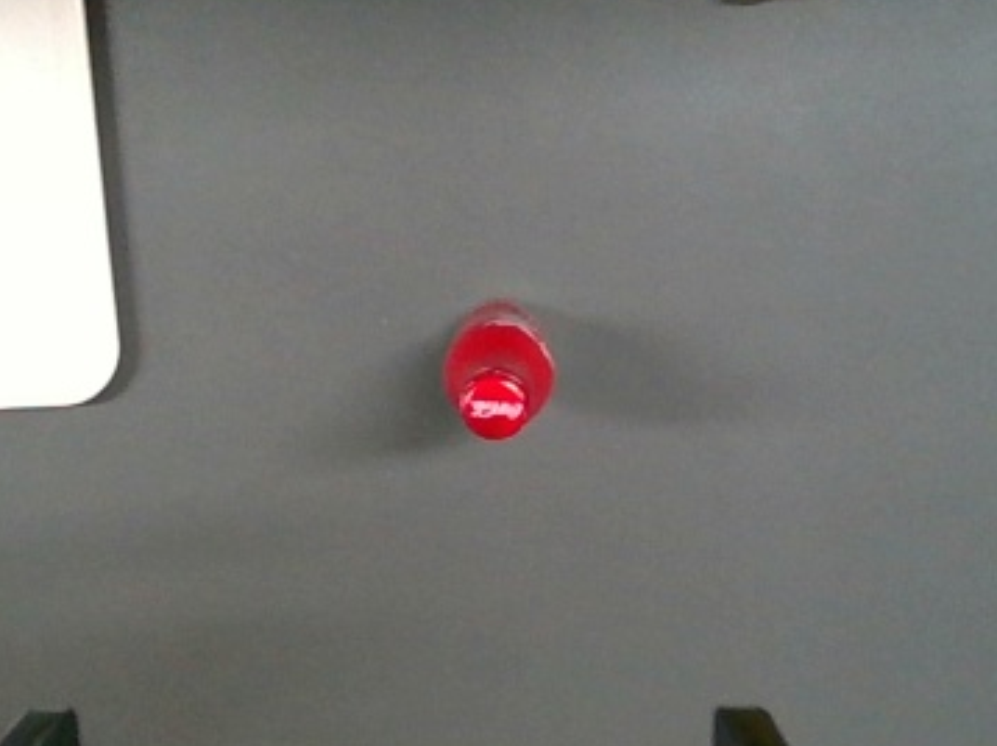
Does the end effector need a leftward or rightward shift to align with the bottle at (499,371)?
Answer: right
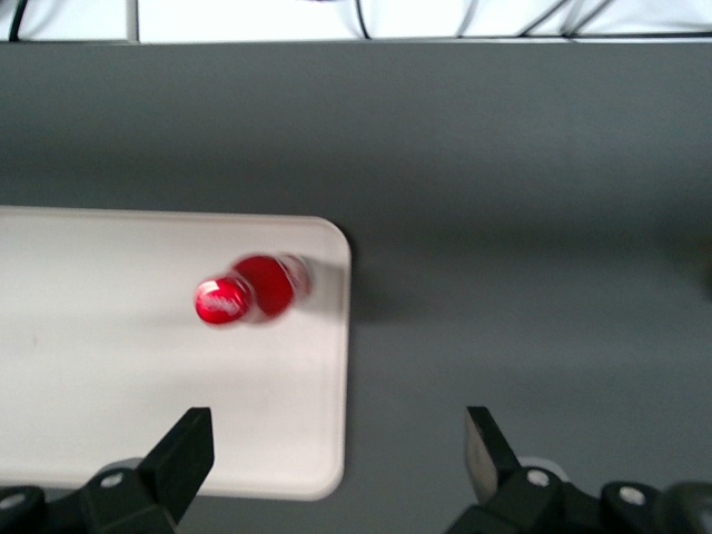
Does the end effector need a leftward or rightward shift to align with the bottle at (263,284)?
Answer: left
